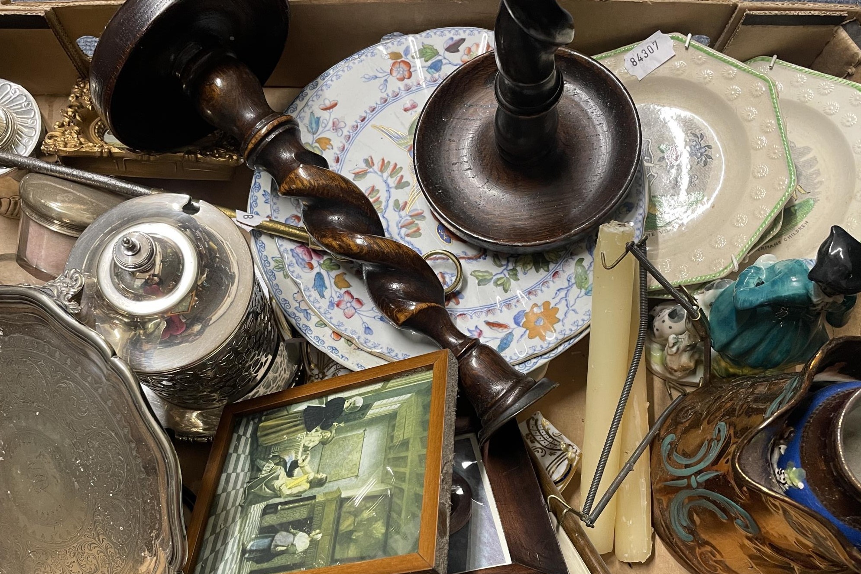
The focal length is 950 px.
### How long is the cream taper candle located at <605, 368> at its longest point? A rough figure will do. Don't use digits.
two hundred eleven millimetres

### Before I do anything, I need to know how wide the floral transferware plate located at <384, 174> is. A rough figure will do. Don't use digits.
two hundred fifty-eight millimetres

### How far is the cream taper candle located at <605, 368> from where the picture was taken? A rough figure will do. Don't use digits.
six hundred twenty millimetres

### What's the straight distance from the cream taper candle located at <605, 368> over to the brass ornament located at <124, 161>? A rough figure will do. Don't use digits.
three hundred seventy-one millimetres

